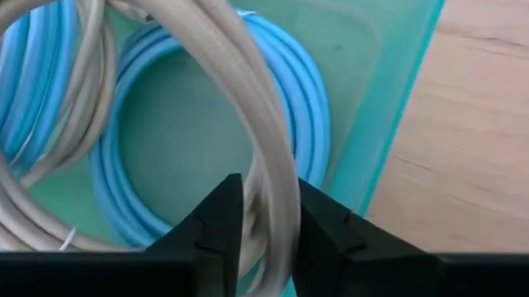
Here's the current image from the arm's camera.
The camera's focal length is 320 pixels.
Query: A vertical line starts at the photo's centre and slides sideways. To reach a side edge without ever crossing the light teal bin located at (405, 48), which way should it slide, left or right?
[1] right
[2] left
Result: [2]
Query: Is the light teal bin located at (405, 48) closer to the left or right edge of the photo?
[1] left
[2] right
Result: [2]
